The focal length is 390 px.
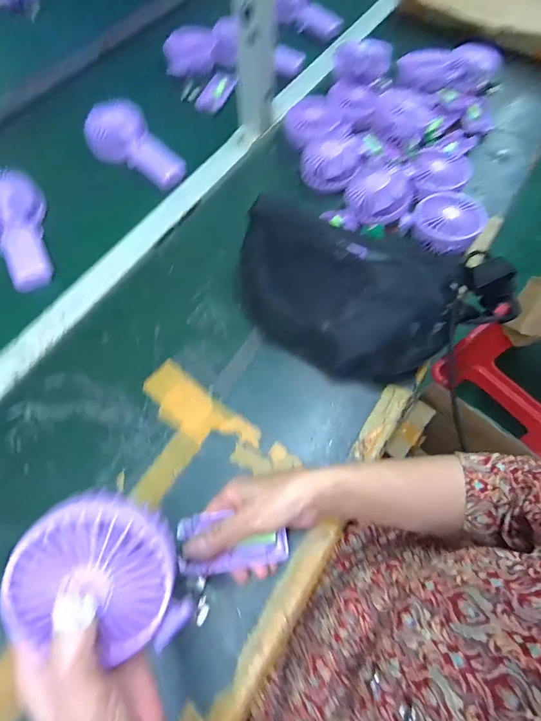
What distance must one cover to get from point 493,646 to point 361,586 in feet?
0.558

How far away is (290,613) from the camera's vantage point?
363 mm

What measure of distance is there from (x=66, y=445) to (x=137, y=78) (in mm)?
708

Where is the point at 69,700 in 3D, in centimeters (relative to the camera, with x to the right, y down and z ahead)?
(-9.8, 16.6, 19.2)

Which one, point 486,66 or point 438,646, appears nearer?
point 438,646

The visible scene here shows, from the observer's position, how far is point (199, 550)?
318 millimetres

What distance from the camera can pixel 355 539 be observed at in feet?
1.594

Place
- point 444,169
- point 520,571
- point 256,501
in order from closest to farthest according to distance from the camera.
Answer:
point 520,571
point 256,501
point 444,169

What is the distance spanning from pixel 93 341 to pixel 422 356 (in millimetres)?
394

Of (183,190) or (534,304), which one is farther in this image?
(534,304)

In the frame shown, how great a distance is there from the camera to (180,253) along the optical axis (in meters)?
0.549

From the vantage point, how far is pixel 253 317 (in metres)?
0.494

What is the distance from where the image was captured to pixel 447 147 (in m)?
0.631

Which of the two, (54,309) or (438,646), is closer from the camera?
(438,646)

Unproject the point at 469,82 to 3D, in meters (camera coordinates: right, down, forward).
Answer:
(0.355, -0.497, 0.699)

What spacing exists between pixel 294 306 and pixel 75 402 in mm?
281

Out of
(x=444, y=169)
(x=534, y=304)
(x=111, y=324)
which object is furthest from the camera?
(x=534, y=304)

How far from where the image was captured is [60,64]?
0.847 metres

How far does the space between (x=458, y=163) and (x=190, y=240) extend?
40.9cm

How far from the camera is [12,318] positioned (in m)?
0.665

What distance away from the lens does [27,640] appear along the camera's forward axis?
8.27 inches

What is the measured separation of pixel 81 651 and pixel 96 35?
3.836 feet

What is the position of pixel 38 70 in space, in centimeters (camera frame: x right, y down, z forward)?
(-50.2, -62.9, 84.8)
